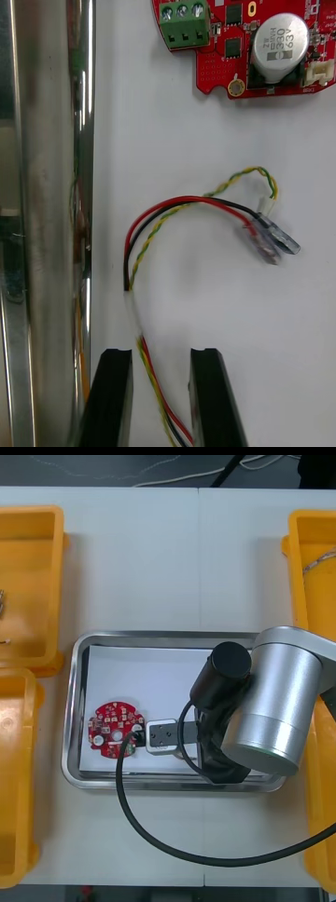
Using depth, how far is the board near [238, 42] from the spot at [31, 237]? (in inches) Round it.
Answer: ~4in
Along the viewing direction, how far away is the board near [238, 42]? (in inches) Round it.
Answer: ~4in
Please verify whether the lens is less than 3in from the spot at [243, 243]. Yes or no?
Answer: no
